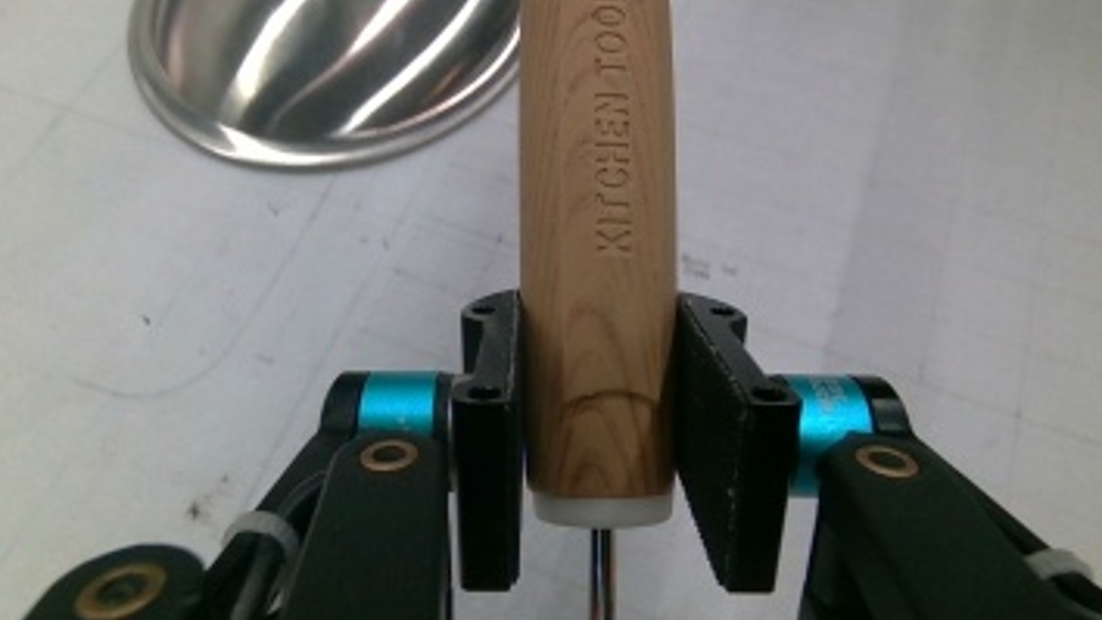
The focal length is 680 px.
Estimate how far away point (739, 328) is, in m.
0.100
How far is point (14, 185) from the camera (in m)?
0.214
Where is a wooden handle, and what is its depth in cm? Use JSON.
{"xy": [593, 51], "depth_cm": 9.8}
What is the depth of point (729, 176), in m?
0.206
